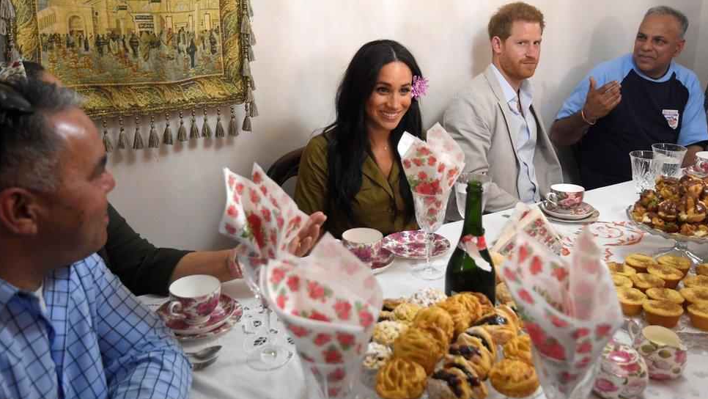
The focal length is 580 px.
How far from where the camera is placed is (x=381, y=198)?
2.07m

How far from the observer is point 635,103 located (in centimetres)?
300

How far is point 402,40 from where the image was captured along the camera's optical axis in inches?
103

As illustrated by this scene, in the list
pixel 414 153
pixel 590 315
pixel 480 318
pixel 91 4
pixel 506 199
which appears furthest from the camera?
pixel 506 199

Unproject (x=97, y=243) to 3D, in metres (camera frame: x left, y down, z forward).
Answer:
(0.38, 0.06, 0.87)

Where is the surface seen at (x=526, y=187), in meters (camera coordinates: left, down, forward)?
(-0.78, -0.05, 2.65)

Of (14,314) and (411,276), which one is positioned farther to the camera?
(411,276)

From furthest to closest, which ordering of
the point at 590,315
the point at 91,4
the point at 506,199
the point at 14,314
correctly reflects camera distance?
the point at 506,199 → the point at 91,4 → the point at 14,314 → the point at 590,315

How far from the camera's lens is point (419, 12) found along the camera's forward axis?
2.63 meters

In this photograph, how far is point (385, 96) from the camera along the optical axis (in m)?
2.06

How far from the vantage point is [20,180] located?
759 mm

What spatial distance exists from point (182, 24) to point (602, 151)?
7.22 ft

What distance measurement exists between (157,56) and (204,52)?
0.17m

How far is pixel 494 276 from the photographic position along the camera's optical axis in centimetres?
118

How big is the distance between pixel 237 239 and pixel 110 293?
0.26 meters

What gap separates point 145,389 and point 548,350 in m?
0.62

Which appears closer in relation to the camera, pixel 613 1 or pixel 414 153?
pixel 414 153

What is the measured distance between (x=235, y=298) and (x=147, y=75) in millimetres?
1067

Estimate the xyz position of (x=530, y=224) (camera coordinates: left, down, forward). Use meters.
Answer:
(-0.42, 0.06, 1.39)

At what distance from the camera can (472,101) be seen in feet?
8.24

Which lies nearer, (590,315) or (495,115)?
(590,315)

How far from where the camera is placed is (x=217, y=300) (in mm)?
1156

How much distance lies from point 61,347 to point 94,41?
4.20 feet
